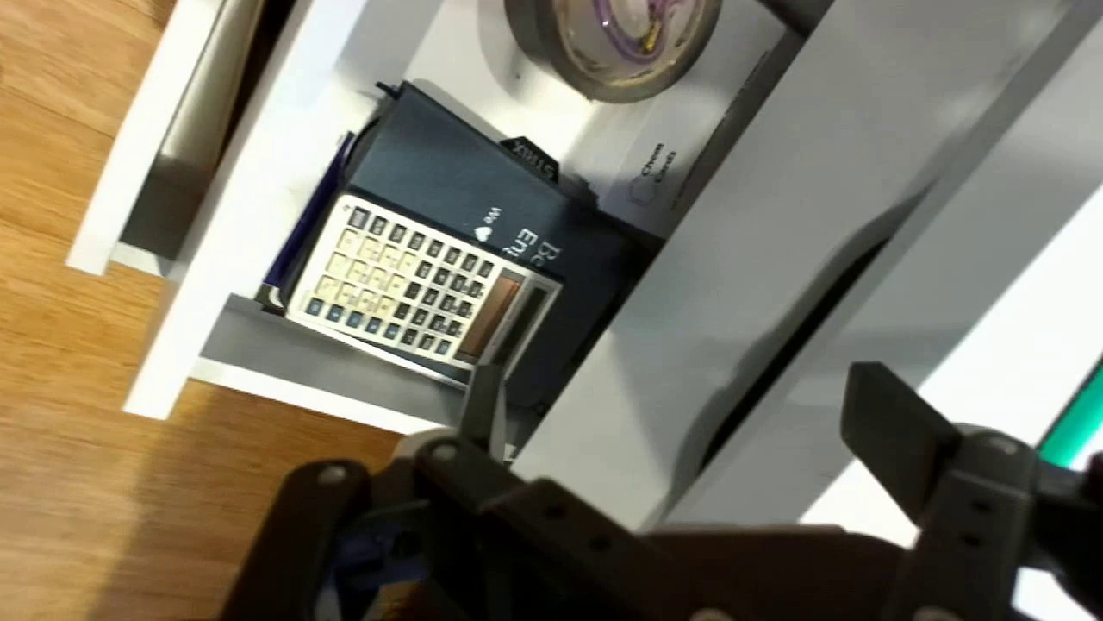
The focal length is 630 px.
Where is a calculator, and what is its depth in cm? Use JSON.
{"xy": [400, 285], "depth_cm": 33.3}
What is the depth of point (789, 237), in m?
0.255
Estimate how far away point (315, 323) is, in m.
0.327
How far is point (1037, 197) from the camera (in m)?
0.176
